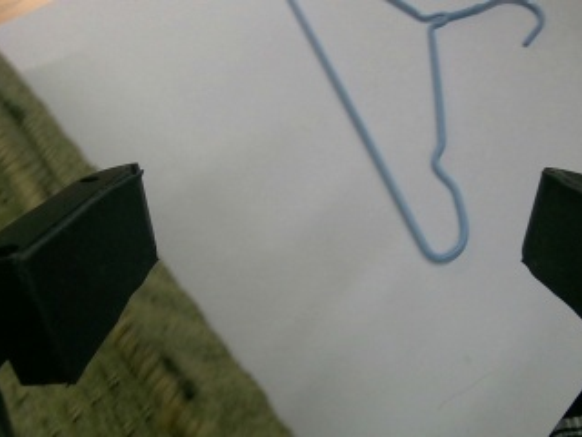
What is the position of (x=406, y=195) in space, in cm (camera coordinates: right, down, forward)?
(7.6, -1.5, 25.5)

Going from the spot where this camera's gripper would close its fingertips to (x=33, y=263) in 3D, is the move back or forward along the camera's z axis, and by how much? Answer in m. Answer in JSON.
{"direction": "back", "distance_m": 0.047}

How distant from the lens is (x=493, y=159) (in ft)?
0.868

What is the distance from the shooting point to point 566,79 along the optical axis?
29.5 cm

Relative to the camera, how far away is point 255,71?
12.44 inches

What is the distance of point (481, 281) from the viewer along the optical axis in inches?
8.86

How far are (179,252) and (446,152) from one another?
191 millimetres

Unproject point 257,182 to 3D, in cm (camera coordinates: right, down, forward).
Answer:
(-2.2, -2.4, 26.6)

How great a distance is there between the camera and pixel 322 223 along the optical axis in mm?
250

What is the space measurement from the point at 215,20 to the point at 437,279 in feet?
0.931

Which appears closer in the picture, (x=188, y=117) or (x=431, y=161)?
(x=431, y=161)

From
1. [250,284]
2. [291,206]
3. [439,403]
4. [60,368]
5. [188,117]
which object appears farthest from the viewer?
[188,117]

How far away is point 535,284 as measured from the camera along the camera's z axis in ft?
0.729

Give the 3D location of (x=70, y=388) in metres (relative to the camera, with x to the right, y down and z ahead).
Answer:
(-0.114, 0.088, 0.210)

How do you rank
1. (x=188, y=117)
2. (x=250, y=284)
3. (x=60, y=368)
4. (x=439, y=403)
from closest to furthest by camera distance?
(x=60, y=368) → (x=439, y=403) → (x=250, y=284) → (x=188, y=117)

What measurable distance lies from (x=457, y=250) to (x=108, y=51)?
31.4 centimetres

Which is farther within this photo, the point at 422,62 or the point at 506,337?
the point at 422,62

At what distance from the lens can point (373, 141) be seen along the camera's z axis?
0.911 ft

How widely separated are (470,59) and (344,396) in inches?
10.73

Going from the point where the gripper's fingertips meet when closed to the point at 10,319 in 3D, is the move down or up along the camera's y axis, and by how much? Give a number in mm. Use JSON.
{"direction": "down", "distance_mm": 20}

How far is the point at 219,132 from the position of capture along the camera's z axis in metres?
0.289

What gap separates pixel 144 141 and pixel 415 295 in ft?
0.698

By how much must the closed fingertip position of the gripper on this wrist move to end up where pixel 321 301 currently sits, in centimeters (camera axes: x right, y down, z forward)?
(0.6, 5.2, 11.9)

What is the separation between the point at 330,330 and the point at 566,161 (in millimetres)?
202

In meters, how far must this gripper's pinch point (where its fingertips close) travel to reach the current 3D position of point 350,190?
0.156

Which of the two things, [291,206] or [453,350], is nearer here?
[453,350]

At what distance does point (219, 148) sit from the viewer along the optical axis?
28.2cm
